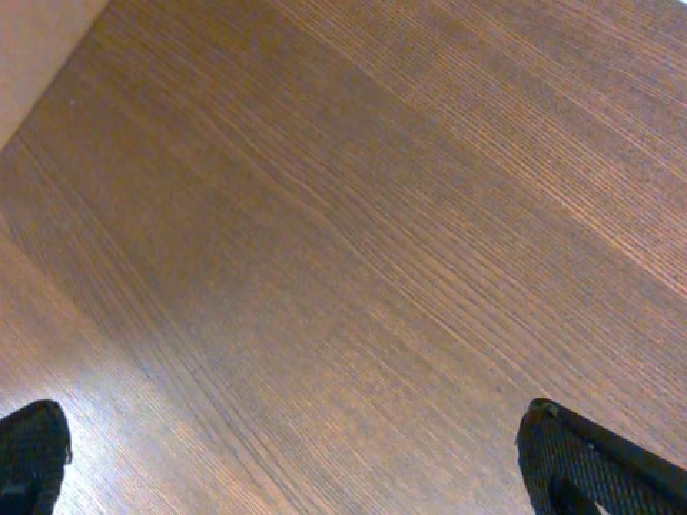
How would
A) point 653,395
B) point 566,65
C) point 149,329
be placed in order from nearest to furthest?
1. point 653,395
2. point 566,65
3. point 149,329

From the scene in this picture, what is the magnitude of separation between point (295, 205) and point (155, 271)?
0.122 m

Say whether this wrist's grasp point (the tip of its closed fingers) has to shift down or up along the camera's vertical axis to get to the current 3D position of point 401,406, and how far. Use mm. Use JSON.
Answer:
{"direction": "down", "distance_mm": 67}

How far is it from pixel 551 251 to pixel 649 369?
91 millimetres

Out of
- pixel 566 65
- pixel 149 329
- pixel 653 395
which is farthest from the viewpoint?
pixel 149 329

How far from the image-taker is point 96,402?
13.74 inches

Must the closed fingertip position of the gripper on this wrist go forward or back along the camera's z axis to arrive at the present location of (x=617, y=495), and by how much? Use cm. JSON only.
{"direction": "back", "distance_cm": 2.3}

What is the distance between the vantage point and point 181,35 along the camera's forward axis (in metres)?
0.366

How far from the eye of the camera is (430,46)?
1.109ft

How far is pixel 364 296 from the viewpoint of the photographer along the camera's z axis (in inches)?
12.94

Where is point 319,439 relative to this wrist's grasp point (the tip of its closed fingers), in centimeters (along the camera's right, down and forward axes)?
(-0.7, 9.4, 23.0)

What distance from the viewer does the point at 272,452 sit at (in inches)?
12.90

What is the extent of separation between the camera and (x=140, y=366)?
0.347 metres

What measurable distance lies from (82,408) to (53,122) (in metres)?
0.242

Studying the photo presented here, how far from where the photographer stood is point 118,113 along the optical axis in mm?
368

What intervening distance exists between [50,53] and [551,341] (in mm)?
443

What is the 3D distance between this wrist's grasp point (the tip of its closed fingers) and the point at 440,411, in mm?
243

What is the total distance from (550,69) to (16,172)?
0.430m

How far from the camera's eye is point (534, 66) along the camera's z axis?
0.328 m

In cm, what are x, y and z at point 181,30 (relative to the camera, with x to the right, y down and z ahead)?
(-13.3, -18.5, 36.7)

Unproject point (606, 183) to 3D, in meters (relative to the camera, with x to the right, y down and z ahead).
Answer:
(0.168, -0.048, 0.315)

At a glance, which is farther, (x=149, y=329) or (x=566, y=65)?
(x=149, y=329)

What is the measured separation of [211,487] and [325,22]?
0.357m

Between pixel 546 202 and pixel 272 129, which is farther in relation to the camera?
pixel 272 129

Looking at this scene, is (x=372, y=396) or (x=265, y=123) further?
(x=265, y=123)

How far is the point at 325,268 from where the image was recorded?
33.4 cm

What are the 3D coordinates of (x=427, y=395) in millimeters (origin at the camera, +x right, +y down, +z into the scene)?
(55, 93, 318)
